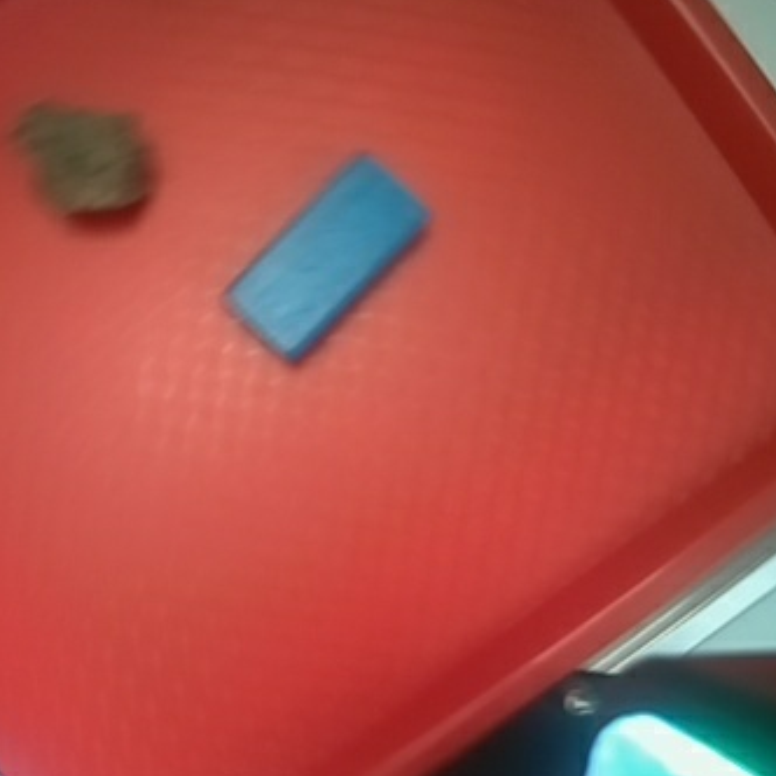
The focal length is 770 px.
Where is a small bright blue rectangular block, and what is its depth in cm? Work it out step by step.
Position in the image: (328, 258)
Opposite edges: (253, 332), (401, 183)
Size in the image = sqrt((401 - 253)^2 + (332 - 183)^2) = 210 px
Real size ≈ 6.3 cm
Distance = focal length * real size / size in the image = 770 * 6.3 / 210 = 23.1 cm
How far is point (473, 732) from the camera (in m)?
0.24
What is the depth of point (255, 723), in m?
0.25
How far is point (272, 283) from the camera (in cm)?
23.2
